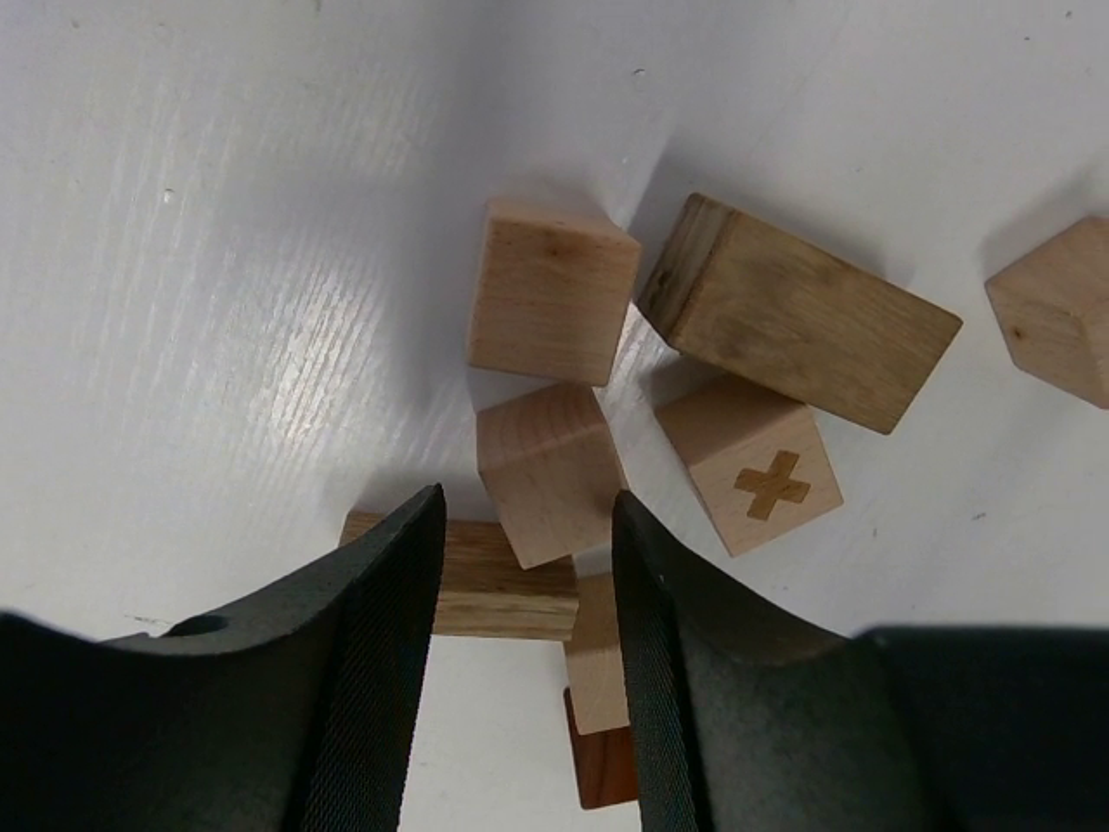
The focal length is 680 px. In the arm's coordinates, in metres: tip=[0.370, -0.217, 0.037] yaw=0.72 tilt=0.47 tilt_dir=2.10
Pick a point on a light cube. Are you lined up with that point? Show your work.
Light cube: at (548, 472)
Where the gripper would land: (525, 500)
Offset right in the picture ≈ 0.004 m
Offset up in the picture ≈ 0.008 m
Picture right, in the arm's axes = (cos(yaw), sin(yaw)) = (cos(0.72), sin(0.72)) = (0.752, 0.659)
Picture up, in the arm's axes = (-sin(yaw), cos(yaw)) = (-0.659, 0.752)
Move = offset right * picture right + offset up * picture up = 0.004 * (0.752, 0.659) + 0.008 * (-0.659, 0.752) = (-0.002, 0.009) m
New position = tip + move = (0.370, -0.217) + (-0.002, 0.009) = (0.368, -0.208) m
Length of the move = sqrt((-0.002)^2 + 0.009^2) = 0.009 m
Lined up (within 0.02 m)? 0.009 < 0.02, so yes
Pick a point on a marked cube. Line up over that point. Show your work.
Marked cube: at (752, 465)
Where the gripper would land: (525, 500)
Offset right in the picture ≈ 0.051 m
Offset up in the picture ≈ 0.005 m
Picture right, in the arm's axes = (cos(yaw), sin(yaw)) = (cos(0.72), sin(0.72)) = (0.752, 0.659)
Picture up, in the arm's axes = (-sin(yaw), cos(yaw)) = (-0.659, 0.752)
Move = offset right * picture right + offset up * picture up = 0.051 * (0.752, 0.659) + 0.005 * (-0.659, 0.752) = (0.035, 0.037) m
New position = tip + move = (0.370, -0.217) + (0.035, 0.037) = (0.405, -0.180) m
Length of the move = sqrt(0.035^2 + 0.037^2) = 0.051 m
Lined up before moving (within 0.02 m)? 0.051 >= 0.02, so no
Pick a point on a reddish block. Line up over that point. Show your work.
Reddish block: at (602, 773)
Where the gripper would land: (525, 500)
Offset right in the picture ≈ 0.020 m
Offset up in the picture ≈ -0.089 m
Picture right, in the arm's axes = (cos(yaw), sin(yaw)) = (cos(0.72), sin(0.72)) = (0.752, 0.659)
Picture up, in the arm's axes = (-sin(yaw), cos(yaw)) = (-0.659, 0.752)
Move = offset right * picture right + offset up * picture up = 0.020 * (0.752, 0.659) + (-0.089) * (-0.659, 0.752) = (0.074, -0.054) m
New position = tip + move = (0.370, -0.217) + (0.074, -0.054) = (0.444, -0.271) m
Length of the move = sqrt(0.074^2 + (-0.054)^2) = 0.092 m
Lined up before moving (within 0.02 m)? 0.092 >= 0.02, so no
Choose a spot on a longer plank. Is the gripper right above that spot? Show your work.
Longer plank: at (797, 312)
Where the gripper would land: (525, 500)
Offset right in the picture ≈ 0.056 m
Offset up in the picture ≈ 0.041 m
Picture right, in the arm's axes = (cos(yaw), sin(yaw)) = (cos(0.72), sin(0.72)) = (0.752, 0.659)
Picture up, in the arm's axes = (-sin(yaw), cos(yaw)) = (-0.659, 0.752)
Move = offset right * picture right + offset up * picture up = 0.056 * (0.752, 0.659) + 0.041 * (-0.659, 0.752) = (0.015, 0.068) m
New position = tip + move = (0.370, -0.217) + (0.015, 0.068) = (0.385, -0.149) m
Length of the move = sqrt(0.015^2 + 0.068^2) = 0.070 m
Lined up (within 0.02 m)? 0.070 >= 0.02, so no
